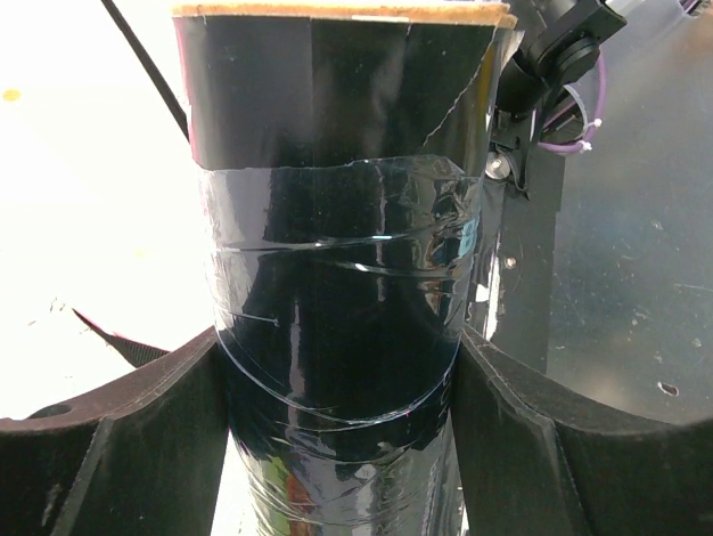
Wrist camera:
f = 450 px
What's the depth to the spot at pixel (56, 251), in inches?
11.8

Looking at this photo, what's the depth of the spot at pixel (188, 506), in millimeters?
99

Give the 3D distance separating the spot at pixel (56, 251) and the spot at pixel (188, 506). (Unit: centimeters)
26.8

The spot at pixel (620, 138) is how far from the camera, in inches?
19.4

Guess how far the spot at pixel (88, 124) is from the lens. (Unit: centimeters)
32.0

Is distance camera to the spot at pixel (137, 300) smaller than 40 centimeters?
yes

